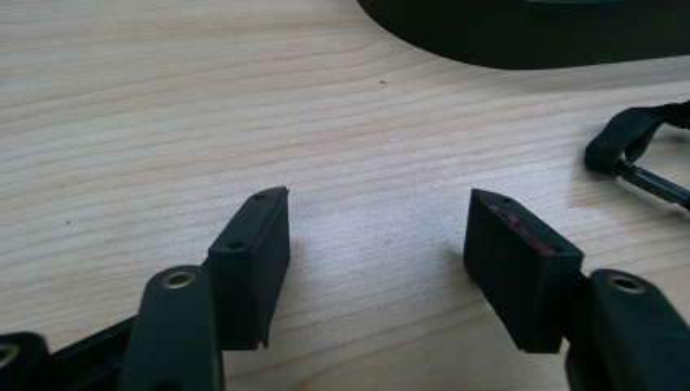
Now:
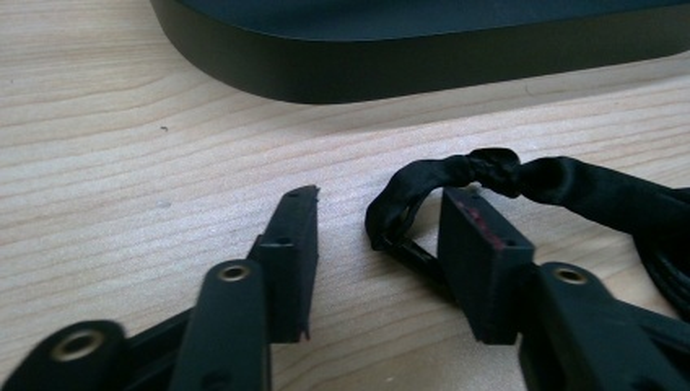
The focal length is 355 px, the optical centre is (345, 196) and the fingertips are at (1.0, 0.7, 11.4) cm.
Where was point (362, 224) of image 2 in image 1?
[575, 165]
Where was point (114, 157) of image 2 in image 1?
[346, 102]
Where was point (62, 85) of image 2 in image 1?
[292, 48]
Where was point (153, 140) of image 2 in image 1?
[376, 91]
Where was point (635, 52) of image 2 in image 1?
out of view
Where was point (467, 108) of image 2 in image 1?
[653, 77]
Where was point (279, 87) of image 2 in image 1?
[482, 51]
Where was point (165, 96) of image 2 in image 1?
[377, 58]
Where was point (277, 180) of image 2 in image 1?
[491, 126]
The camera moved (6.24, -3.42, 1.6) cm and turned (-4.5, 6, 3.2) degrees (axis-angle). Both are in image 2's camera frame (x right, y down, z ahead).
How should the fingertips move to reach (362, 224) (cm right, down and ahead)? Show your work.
In image 1: (575, 165)
Lens distortion: small
Corrected for the turn = (575, 165) rotated by (4.5, -6, -3.2) degrees = (525, 128)
Parallax in x = 525 - 362 = 163 px
Pixels from centre = 525 - 345 = 180 px
Depth = (focal length * move right - pixels from centre * move ahead) / parallax = (355 * 6.24 - 180 * 1.6) / 163 = (2215.2 - 288) / 163 = 1927.2 / 163 = 11.8 cm
Right of the camera = (x - centre x) * depth / focal length = (362 - 345) * 11.8 / 355 = 0.6 cm
Down from the camera = (y - centre y) * depth / focal length = (224 - 196) * 11.8 / 355 = 0.9 cm
Offset = (right, down, depth) - fingertips = (0.6, 0.9, 11.8) - (1.0, 0.7, 11.4) = (-0.4, 0.2, 0.4) cm
Between the fingers? yes
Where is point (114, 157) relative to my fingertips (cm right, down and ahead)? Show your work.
In image 1: (346, 102)
Lens distortion: small
Corrected for the turn = (346, 102) rotated by (4.5, -6, -3.2) degrees = (302, 72)
Parallax in x = 302 - 114 = 188 px
Pixels from centre = 302 - 345 = -43 px
Depth = (focal length * move right - pixels from centre * move ahead) / parallax = (355 * 6.24 - (-43) * 1.6) / 188 = (2215.2 - (-68.8)) / 188 = 2284 / 188 = 12.1 cm
Right of the camera = (x - centre x) * depth / focal length = (114 - 345) * 12.1 / 355 = -7.9 cm
Down from the camera = (y - centre y) * depth / focal length = (157 - 196) * 12.1 / 355 = -1.3 cm
Offset = (right, down, depth) - fingertips = (-7.9, -1.3, 12.1) - (1.0, 0.7, 11.4) = (-8.9, -2.0, 0.7) cm
Between the fingers? no
